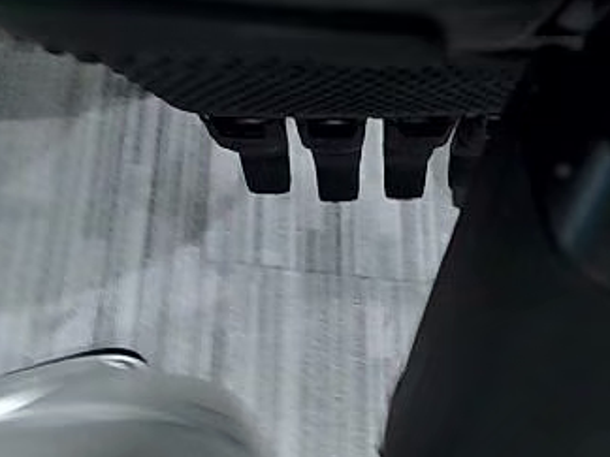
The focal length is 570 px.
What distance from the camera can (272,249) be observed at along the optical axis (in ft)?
2.380

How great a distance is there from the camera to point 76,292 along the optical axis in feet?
2.136

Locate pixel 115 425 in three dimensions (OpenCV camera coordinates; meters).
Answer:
(-0.046, 0.049, 0.146)

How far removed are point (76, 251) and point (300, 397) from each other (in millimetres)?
297

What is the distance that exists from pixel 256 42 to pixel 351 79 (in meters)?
0.014

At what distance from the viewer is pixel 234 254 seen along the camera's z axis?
710 mm

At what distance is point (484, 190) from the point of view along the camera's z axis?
0.052m

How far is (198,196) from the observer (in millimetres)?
729

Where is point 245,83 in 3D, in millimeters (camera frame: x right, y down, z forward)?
(-7, -18, 75)

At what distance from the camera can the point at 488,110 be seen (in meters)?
0.078

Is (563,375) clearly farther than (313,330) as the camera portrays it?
No

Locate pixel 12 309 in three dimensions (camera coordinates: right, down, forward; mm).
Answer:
(-295, 86, 631)

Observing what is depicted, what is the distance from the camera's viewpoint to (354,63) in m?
0.065

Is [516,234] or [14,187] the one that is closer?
[516,234]

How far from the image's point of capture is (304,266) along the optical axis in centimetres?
72.7

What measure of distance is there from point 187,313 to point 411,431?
0.629 m

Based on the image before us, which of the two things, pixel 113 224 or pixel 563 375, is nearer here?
pixel 563 375

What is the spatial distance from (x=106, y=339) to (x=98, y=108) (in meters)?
0.285

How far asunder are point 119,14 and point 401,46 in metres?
0.028

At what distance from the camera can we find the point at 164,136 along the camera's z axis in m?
0.750
